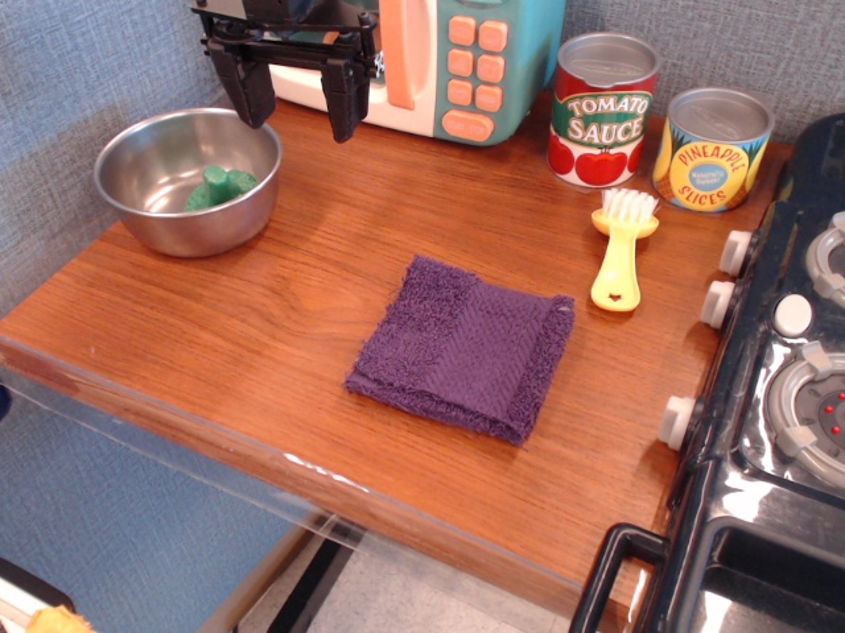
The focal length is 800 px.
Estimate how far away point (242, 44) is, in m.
0.415
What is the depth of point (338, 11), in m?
0.390
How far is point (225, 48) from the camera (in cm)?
41.1
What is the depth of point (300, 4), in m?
0.386
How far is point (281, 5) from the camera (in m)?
0.380
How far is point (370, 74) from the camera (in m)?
0.397
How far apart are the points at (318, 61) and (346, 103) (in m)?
0.025
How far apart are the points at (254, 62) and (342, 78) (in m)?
0.058
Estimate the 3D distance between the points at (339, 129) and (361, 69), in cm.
3.6
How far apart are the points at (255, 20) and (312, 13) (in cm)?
2.8
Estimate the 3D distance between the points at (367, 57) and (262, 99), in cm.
8.1
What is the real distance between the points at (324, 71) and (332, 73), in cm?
0.4
